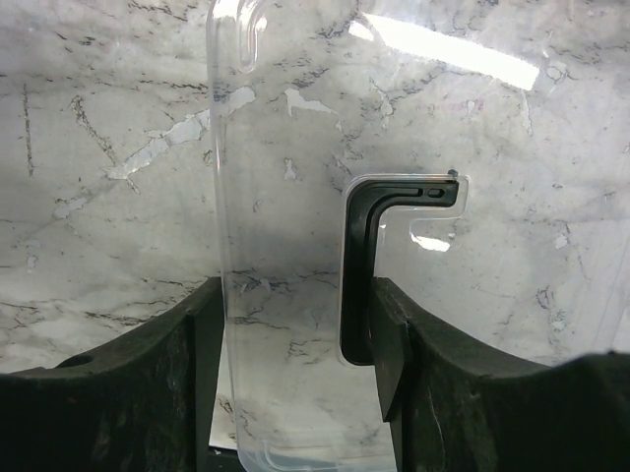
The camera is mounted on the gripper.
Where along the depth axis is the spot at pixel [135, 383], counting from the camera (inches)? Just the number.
2.6
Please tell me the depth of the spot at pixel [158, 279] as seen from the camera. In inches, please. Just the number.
6.4
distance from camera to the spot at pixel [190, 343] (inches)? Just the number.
3.9
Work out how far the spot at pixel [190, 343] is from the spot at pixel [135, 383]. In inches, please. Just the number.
1.2
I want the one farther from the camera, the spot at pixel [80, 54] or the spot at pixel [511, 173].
spot at pixel [511, 173]
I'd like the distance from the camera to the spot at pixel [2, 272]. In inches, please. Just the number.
6.1
